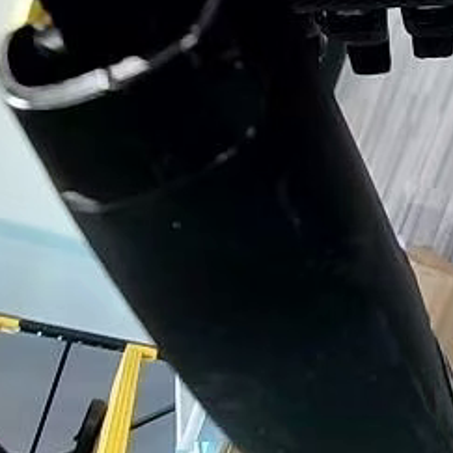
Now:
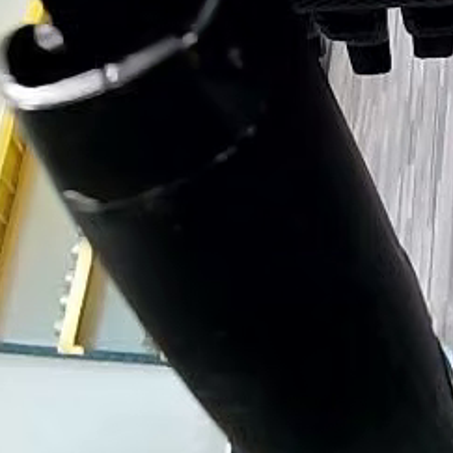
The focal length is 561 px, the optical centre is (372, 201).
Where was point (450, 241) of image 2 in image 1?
[449, 133]
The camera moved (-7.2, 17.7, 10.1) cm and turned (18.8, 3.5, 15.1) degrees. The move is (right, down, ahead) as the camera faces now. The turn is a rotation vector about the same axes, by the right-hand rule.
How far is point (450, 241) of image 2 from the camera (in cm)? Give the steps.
In image 1: (449, 133)
Lens distortion: small
Without the rotation = (449, 133) rotated by (-18.8, -3.5, -15.1) degrees = (419, 303)
Parallax in y = 303 - 241 = 62 px
Pixels from centre = 303 - 201 = 102 px
Depth = (focal length * move down - pixels from centre * move ahead) / parallax = (561 * 17.7 - 102 * 10.1) / 62 = (9929.7 - 1030.2) / 62 = 8899.5 / 62 = 143.5 cm
